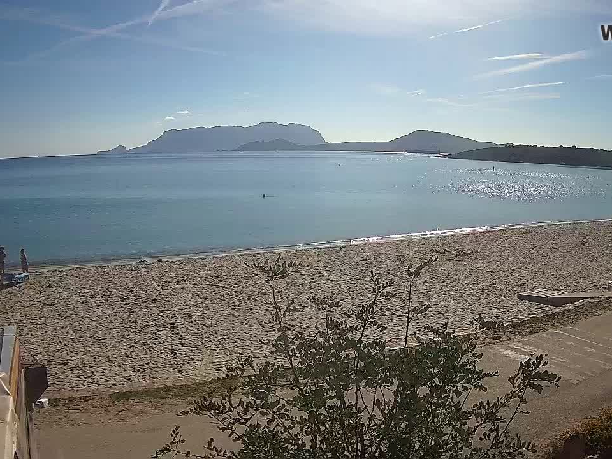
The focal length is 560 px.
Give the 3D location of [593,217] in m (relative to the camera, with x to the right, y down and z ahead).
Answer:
(23.19, -0.94, 44.93)

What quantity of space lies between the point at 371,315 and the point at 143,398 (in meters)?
6.29

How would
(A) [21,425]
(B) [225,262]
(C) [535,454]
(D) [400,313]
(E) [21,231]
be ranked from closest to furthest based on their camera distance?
1. (A) [21,425]
2. (C) [535,454]
3. (D) [400,313]
4. (B) [225,262]
5. (E) [21,231]

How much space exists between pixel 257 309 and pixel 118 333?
3721mm

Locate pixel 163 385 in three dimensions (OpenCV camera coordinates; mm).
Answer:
(-2476, 2709, 9666)

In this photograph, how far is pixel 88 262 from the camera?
27.9 metres

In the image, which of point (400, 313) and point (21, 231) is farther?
point (21, 231)

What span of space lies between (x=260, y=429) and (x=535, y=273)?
18.8 meters

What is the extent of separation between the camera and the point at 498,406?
304 centimetres

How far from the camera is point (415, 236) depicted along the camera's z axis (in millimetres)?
35673

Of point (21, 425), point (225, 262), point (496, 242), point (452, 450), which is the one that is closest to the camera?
point (452, 450)

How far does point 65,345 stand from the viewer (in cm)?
1256

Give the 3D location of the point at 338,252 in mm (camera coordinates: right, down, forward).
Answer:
(1493, 1085, 25879)

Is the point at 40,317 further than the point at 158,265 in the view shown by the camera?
No

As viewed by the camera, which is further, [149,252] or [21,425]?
[149,252]

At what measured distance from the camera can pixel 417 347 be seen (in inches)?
118

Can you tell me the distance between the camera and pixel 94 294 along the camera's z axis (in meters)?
18.0

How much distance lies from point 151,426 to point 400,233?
31838 mm

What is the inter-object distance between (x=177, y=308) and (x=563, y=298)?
33.9 ft

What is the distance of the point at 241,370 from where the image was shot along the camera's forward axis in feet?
9.63

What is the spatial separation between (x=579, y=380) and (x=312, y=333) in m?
5.93

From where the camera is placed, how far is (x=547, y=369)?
8407 mm

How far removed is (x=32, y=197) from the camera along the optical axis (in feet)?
227
